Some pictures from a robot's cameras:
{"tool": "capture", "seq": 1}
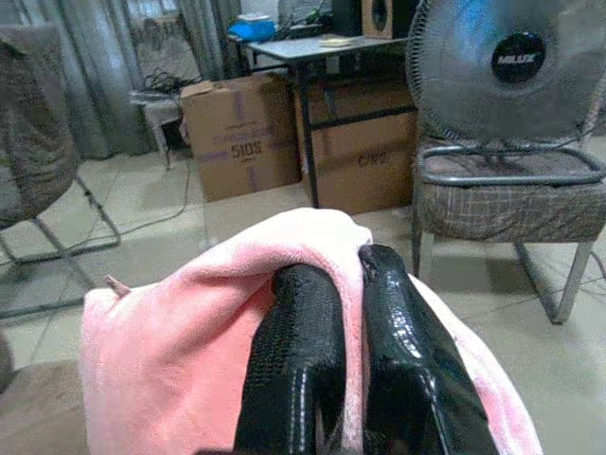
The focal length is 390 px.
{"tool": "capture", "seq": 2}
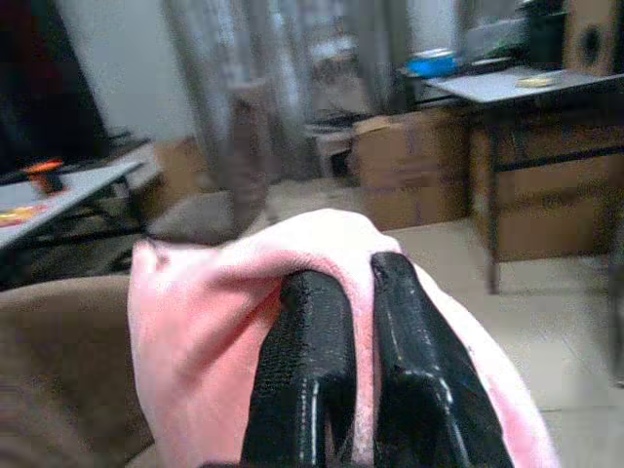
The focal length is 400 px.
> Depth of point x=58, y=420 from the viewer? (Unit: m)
Approximately 0.639 meters.
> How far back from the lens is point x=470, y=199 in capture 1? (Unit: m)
0.897 meters from the camera.
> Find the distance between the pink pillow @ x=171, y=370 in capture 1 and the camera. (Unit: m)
0.110 meters.
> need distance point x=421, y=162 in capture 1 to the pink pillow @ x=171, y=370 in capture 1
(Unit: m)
That's roughly 1.008 meters.
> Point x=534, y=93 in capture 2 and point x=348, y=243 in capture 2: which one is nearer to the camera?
Point x=348, y=243 in capture 2.
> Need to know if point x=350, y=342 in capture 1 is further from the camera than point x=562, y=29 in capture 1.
no
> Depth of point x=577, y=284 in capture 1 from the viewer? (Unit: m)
Point x=577, y=284 in capture 1 sits about 0.952 meters away.
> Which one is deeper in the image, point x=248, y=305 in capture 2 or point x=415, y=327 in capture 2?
Looks like point x=248, y=305 in capture 2.
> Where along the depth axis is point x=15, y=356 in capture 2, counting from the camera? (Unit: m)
Roughly 0.626 meters.
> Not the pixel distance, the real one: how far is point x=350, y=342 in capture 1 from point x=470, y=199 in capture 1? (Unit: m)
The distance is about 0.909 meters.
